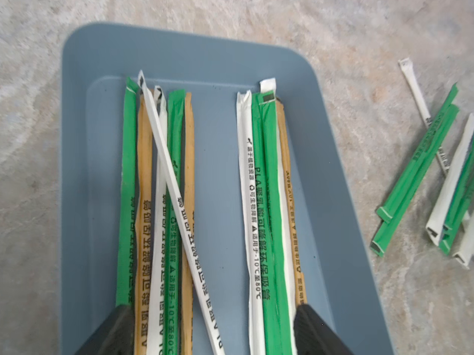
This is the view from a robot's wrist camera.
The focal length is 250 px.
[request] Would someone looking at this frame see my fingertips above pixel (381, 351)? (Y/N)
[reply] Y.
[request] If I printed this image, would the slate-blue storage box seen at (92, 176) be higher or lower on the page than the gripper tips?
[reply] In the image, the slate-blue storage box seen at (92, 176) appears higher than the gripper tips.
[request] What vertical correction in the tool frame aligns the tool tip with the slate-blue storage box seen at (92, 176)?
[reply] Moving 0.8 centimetres up aligns it.
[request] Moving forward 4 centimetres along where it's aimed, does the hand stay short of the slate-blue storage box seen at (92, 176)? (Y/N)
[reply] Y.
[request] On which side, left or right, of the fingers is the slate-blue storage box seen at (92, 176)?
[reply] The answer is left.
